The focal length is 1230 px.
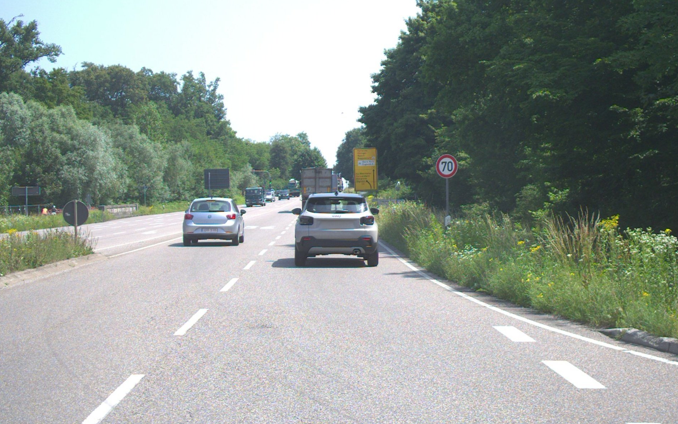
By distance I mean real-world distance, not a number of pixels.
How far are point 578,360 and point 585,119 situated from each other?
18573 millimetres

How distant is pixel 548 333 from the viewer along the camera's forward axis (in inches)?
547

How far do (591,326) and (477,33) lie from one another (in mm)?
21132

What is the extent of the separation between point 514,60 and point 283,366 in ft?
75.1

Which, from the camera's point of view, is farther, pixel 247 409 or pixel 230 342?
pixel 230 342

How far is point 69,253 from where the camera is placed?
24894 mm

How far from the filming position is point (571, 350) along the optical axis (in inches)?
490

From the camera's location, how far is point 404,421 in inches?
335

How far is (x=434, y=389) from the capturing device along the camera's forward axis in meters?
9.90

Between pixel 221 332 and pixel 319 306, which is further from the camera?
pixel 319 306

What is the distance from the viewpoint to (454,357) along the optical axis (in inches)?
466

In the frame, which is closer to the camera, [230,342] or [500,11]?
[230,342]

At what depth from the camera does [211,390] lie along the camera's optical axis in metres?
9.79

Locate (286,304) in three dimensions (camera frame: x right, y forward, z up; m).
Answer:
(-0.74, 17.18, -1.29)

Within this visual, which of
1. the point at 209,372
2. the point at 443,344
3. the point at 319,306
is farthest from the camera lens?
the point at 319,306

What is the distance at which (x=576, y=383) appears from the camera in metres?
10.3

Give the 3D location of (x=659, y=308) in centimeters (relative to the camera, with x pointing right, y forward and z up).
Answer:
(327, 1251, -98)

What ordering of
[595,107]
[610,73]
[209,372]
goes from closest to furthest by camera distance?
[209,372]
[610,73]
[595,107]

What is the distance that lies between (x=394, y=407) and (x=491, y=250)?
44.3ft

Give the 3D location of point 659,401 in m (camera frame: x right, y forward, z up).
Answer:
(2.47, 9.47, -1.45)

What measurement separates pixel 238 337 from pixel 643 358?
427 centimetres

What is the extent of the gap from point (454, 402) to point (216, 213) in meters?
26.7

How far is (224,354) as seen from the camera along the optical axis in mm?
11847
